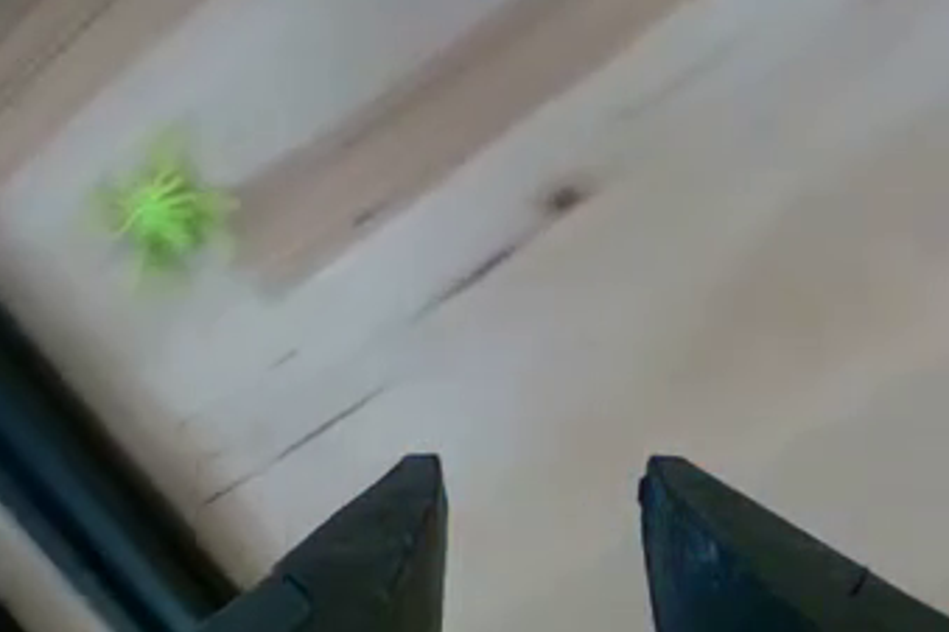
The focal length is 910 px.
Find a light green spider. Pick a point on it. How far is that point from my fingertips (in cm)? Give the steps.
Where the fingertips would meet: at (554, 503), depth ≈ 11.0 cm
Light green spider: at (163, 211), depth ≈ 19.3 cm
Forward = object depth - fingertip depth = 19.3 - 11.0 = 8.3 cm
Right of the fingertips ≈ -7.5 cm
Down from the fingertips ≈ -4.8 cm
Distance = √(forward² + right² + down²) = √(8.3² + (-7.5)² + (-4.8)²) = 12.2 cm
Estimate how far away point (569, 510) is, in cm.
20.3
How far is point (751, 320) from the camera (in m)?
0.187
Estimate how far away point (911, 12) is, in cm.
16.7
